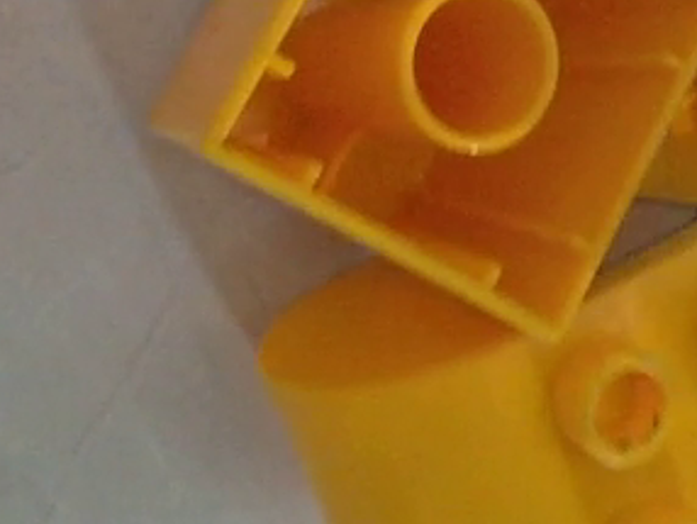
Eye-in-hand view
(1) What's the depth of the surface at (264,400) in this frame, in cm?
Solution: 11.2 cm
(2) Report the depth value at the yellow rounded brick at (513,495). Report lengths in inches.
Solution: 3.2 in
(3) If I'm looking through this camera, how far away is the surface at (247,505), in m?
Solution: 0.114 m
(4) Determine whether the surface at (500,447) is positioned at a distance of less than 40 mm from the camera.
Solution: nope
